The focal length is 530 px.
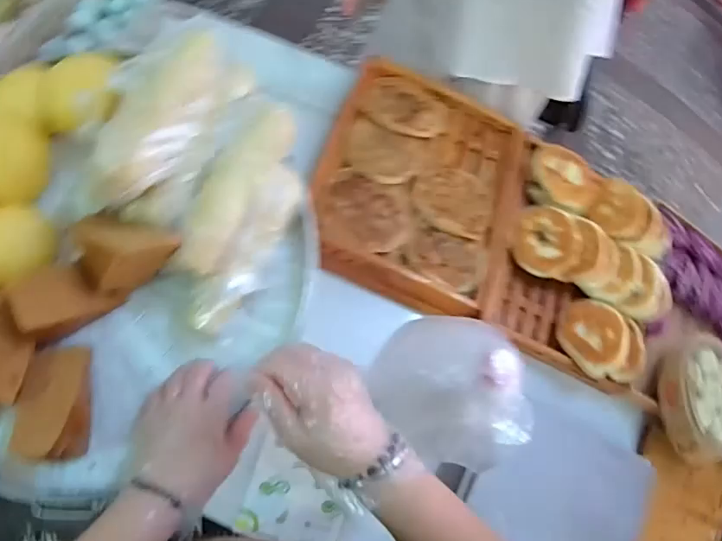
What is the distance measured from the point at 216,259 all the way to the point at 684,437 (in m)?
0.78

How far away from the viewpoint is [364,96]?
2.839 feet

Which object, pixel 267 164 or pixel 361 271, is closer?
pixel 267 164

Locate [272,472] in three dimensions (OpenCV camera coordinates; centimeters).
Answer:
(-11.1, 26.6, 65.7)

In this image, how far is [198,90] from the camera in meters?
0.48

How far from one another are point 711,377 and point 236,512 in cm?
81.4

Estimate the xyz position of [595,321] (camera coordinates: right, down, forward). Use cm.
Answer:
(37.7, 7.3, 78.7)

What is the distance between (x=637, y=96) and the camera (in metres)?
2.38

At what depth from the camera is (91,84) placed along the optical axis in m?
0.53

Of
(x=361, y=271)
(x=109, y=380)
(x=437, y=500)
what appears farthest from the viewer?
(x=361, y=271)

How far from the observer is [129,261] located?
1.442 ft

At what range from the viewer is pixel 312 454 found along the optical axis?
0.36 metres

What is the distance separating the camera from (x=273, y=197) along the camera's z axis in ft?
1.68

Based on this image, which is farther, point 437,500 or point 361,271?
point 361,271

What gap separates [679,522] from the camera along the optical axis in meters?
0.76

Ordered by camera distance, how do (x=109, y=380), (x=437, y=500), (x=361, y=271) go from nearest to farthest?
(x=437, y=500) < (x=109, y=380) < (x=361, y=271)

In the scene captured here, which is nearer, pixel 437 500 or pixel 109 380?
pixel 437 500

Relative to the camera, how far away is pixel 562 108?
1.04 metres

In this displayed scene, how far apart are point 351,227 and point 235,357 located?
312mm

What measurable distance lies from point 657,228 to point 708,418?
0.34 meters

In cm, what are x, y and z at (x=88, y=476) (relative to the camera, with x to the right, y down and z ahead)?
(-26.1, 20.1, 43.9)

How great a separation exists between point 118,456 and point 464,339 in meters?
0.34

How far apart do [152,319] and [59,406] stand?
0.14 meters
